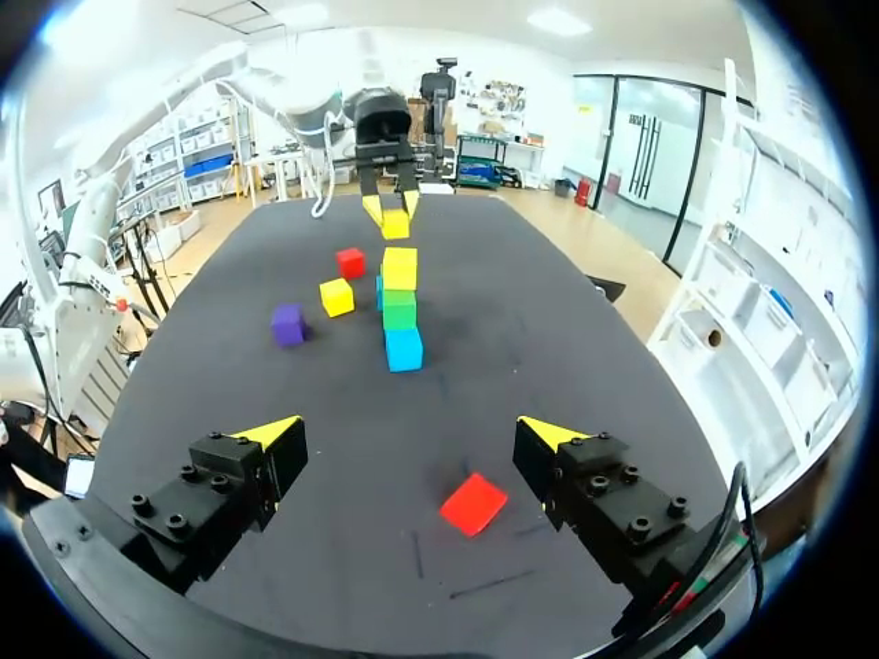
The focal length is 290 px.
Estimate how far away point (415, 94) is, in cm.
330.8
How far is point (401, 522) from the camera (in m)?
0.16
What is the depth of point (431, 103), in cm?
211.1
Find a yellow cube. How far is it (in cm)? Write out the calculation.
Pixel: (337, 294)
Edge pixels: (332, 280), (342, 313)
Span in the image = sqrt((342 - 332)^2 + (313 - 280)^2) = 34 px
True span: about 4.0 cm
Depth = focal length * true span / span in the image = 290 * 4.0 / 34 = 34.1 cm
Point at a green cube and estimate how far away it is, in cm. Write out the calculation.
Pixel: (398, 302)
Edge pixels: (398, 290), (398, 328)
Span in the image = 328 - 290 = 38 px
True span: about 3.5 cm
Depth = focal length * true span / span in the image = 290 * 3.5 / 38 = 26.7 cm
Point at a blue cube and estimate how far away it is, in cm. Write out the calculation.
Pixel: (404, 346)
Edge pixels: (403, 330), (406, 371)
Span in the image = sqrt((406 - 403)^2 + (371 - 330)^2) = 41 px
True span: about 3.9 cm
Depth = focal length * true span / span in the image = 290 * 3.9 / 41 = 27.6 cm
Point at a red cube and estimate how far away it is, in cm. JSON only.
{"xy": [352, 261], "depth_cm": 38.0}
